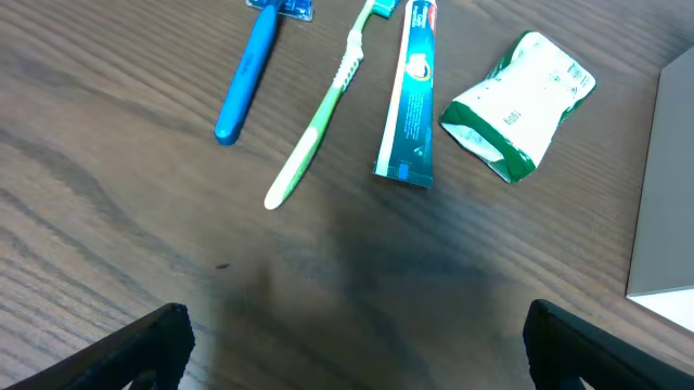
**Gripper needs to face the green Dettol soap packet. What's the shift across and up/down? I need it in centimetres. Digits only. Count right and down as positive.**
8.1, -2.8

**Gripper needs to face the blue razor. What's the shift across and up/down? I need it in centimetres. Digits only. Positive means right and down.**
-6.2, -2.2

**Gripper needs to face the toothpaste tube at (403, 161). What's the shift across and up/down? I need it in centimetres. Digits only. Count right and down as positive.**
3.0, -0.4

